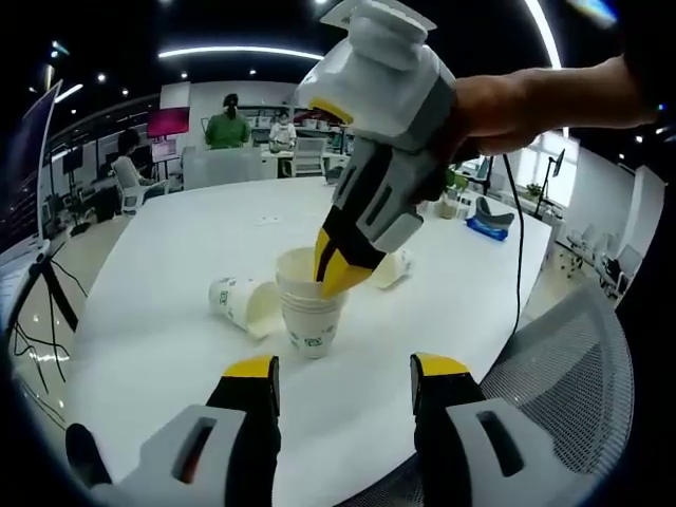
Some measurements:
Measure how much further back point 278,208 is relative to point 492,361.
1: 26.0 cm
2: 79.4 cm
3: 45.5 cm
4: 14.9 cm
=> 3
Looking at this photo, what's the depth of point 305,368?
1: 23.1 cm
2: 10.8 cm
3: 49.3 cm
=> 1
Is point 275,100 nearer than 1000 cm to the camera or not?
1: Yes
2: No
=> 1
